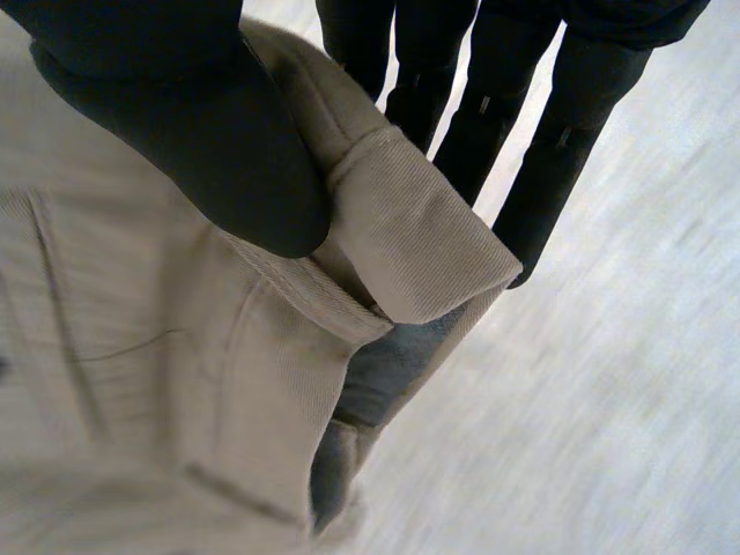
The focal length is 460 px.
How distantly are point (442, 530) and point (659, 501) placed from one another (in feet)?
0.718

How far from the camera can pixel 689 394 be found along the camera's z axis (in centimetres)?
49.0

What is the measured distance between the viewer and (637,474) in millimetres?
457

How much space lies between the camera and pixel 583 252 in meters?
0.561

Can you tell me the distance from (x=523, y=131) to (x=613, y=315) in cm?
29.3

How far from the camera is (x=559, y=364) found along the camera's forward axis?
50.4cm

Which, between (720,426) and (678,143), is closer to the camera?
(720,426)

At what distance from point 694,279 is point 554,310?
0.182m

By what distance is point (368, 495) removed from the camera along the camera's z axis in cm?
45.0

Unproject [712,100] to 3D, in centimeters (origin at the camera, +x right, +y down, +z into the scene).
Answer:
(50.8, -25.5, 66.1)

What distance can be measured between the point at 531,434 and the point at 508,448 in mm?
29

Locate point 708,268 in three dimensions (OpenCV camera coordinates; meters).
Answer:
(0.419, -0.006, 0.553)

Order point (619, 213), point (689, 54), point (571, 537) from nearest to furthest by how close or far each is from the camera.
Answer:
point (571, 537) → point (619, 213) → point (689, 54)

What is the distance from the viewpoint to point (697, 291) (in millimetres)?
540

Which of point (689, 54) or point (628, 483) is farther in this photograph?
point (689, 54)

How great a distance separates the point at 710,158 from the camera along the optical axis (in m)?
0.620

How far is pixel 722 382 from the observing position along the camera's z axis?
495 millimetres
